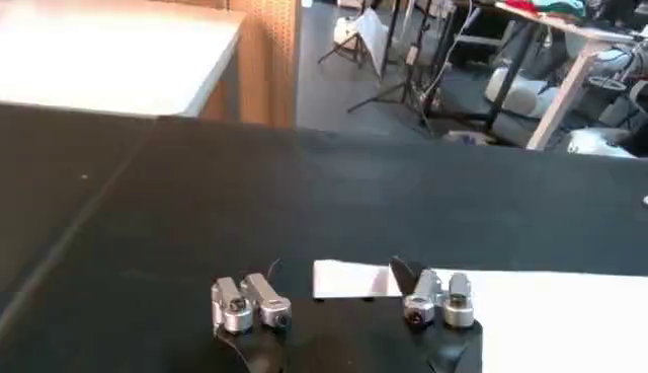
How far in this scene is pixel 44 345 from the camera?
182 mm

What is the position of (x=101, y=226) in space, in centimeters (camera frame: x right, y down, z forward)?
(-16.6, 3.0, 25.0)

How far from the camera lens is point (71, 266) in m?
0.22

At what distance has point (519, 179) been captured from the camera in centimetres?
35.6

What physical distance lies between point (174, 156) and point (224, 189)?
0.07 m

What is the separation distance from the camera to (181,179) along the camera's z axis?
301 millimetres

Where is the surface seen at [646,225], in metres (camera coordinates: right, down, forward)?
(0.307, 0.037, 0.315)

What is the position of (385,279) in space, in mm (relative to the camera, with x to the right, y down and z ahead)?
(43, 63, 228)

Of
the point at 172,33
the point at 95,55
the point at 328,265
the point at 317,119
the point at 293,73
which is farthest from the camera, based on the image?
the point at 317,119

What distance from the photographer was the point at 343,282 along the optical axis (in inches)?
8.90

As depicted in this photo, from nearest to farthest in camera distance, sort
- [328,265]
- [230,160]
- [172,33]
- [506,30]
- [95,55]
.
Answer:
1. [328,265]
2. [230,160]
3. [95,55]
4. [172,33]
5. [506,30]

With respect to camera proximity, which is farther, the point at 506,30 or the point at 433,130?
the point at 506,30

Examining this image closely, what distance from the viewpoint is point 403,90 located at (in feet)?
8.49

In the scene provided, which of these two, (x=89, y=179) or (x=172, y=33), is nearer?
(x=89, y=179)

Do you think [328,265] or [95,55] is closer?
[328,265]

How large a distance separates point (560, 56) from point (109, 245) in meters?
2.91

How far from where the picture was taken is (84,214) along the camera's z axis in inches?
10.16

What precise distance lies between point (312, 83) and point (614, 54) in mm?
1871

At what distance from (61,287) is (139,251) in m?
0.05

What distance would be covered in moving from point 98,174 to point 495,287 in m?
0.34

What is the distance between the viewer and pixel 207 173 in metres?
0.31

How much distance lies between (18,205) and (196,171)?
0.13 meters

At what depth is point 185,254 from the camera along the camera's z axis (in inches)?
9.39
